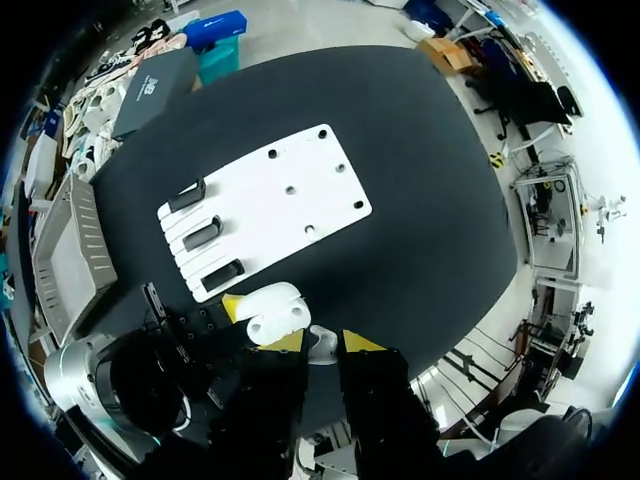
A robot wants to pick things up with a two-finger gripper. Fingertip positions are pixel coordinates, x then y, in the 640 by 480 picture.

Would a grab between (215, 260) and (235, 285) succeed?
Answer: Yes

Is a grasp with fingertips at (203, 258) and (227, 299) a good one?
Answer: Yes

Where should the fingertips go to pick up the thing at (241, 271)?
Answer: [[218, 259], [233, 286]]

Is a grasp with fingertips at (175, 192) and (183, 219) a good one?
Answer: Yes

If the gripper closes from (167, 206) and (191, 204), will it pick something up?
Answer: No

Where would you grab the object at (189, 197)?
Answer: [[187, 185], [197, 210]]

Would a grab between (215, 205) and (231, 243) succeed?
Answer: Yes

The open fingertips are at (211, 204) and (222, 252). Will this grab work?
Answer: Yes

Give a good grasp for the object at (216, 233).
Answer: [[201, 220], [214, 247]]

